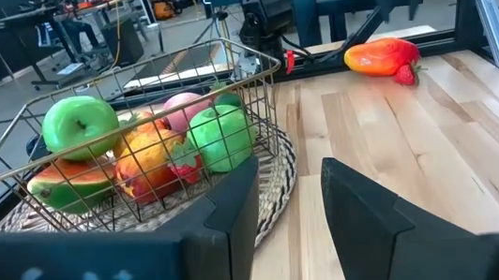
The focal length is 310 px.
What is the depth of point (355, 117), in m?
0.439
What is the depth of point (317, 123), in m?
0.446
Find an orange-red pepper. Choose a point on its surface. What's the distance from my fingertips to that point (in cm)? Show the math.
Where the fingertips would meet: pixel (291, 170), depth ≈ 11.0 cm
Orange-red pepper: pixel (384, 56), depth ≈ 49.7 cm
Ahead = object depth − fingertip depth = 49.7 − 11.0 = 38.7 cm
Right of the fingertips ≈ 18.8 cm
Down from the fingertips ≈ -11.9 cm
Distance = √(ahead² + right² + down²) = √(38.7² + 18.8² + (-11.9)²) = 44.6 cm
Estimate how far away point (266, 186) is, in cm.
34.7
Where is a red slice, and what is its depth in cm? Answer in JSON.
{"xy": [64, 183], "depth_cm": 29.9}
